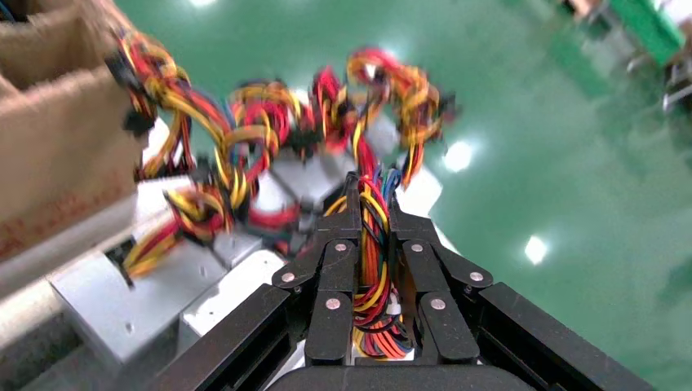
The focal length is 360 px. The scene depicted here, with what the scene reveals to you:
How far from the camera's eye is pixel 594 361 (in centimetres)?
7.3

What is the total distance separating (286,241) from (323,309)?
20.4cm

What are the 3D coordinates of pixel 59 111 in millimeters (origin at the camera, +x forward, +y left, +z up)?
(281, 231, 71)

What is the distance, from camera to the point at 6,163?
0.282 meters

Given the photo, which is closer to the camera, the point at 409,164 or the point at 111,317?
the point at 111,317

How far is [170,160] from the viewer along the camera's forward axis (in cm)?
30.0

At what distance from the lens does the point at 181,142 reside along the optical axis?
0.313m

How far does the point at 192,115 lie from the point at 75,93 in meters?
0.100

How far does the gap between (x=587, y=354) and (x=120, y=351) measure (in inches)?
9.20

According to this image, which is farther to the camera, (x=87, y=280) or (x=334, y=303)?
(x=87, y=280)

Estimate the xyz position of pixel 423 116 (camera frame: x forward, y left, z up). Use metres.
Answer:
(0.342, -0.072, 0.080)

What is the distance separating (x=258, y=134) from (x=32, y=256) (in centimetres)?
36.1

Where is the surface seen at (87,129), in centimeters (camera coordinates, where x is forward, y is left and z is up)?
(32.3, 23.9, 6.5)

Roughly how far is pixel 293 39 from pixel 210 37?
0.438 metres

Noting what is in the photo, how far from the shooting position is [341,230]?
0.410ft

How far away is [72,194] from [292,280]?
0.406 m

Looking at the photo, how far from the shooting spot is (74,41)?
1.106ft

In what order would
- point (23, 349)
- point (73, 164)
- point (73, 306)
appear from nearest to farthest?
point (73, 306), point (23, 349), point (73, 164)

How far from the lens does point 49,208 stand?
1.216ft

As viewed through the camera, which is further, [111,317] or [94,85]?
[94,85]

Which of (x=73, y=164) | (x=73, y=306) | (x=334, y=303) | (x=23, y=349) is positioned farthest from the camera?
(x=73, y=164)

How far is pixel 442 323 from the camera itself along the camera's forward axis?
0.082 meters

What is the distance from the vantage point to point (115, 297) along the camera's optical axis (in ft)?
0.709
